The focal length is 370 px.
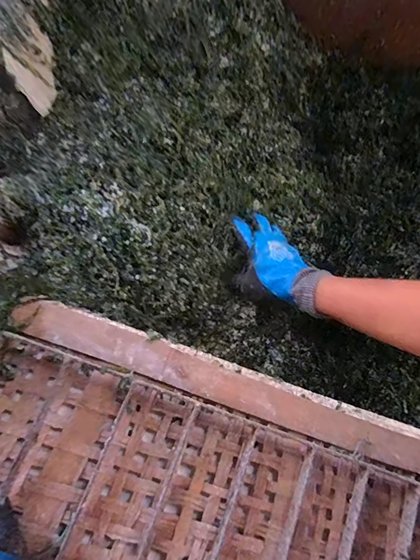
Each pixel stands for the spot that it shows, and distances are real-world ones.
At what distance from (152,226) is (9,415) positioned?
25.0cm

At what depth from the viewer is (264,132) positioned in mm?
616

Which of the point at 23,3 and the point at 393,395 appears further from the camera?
the point at 23,3

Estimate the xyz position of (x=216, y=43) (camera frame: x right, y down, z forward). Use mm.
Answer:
(17, -370, 634)

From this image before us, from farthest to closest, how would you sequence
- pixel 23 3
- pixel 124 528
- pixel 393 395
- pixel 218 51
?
pixel 218 51 → pixel 23 3 → pixel 393 395 → pixel 124 528

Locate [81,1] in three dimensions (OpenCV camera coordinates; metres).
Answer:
(-0.176, -0.391, 0.598)

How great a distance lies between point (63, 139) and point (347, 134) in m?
0.42

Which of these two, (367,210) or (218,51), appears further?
(218,51)

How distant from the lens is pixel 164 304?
18.29 inches

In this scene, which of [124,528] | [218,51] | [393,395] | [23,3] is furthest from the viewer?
[218,51]

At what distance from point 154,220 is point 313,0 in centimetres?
50.3

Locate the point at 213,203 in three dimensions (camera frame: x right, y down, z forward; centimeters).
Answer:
(1.1, -10.0, 52.7)

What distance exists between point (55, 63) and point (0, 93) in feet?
0.32

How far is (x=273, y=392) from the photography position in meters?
0.38

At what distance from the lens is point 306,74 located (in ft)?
2.28

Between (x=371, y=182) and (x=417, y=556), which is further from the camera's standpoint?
(x=371, y=182)

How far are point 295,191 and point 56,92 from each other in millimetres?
365

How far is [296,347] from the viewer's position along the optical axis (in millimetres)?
527

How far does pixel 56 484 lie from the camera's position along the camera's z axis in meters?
0.32

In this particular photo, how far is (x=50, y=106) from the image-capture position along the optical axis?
1.856ft

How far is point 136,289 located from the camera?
44.8 cm

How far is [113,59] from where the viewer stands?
588 mm

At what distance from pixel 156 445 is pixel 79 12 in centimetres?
60.4
